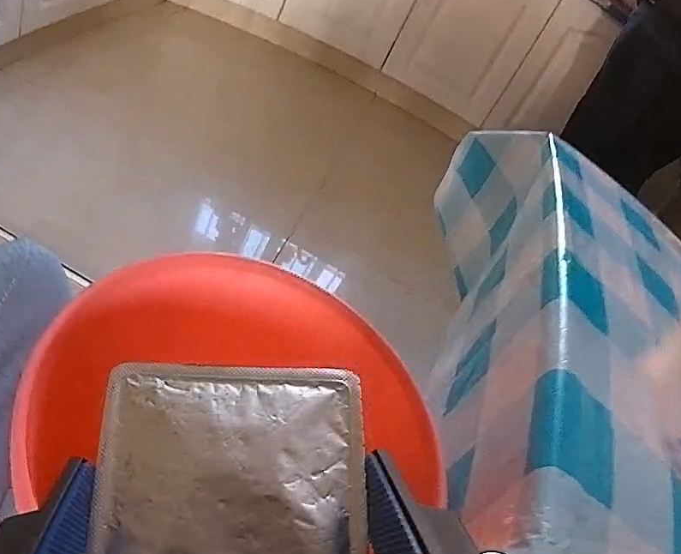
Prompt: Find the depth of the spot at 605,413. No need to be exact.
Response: Depth: 9 inches.

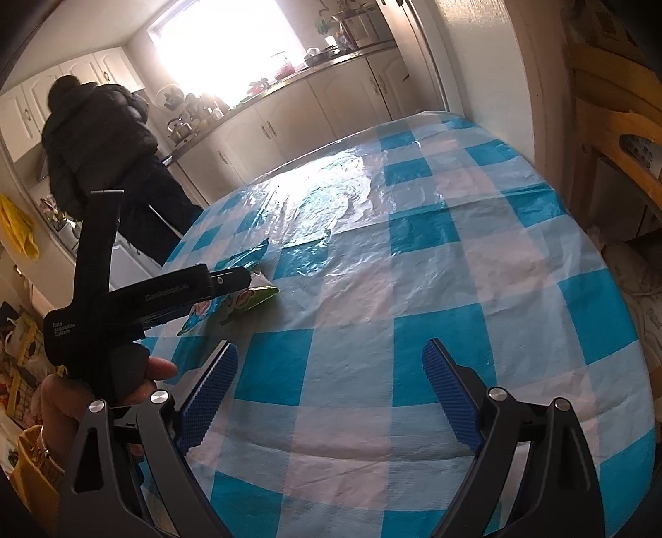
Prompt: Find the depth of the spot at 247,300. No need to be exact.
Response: Depth: 8 inches.

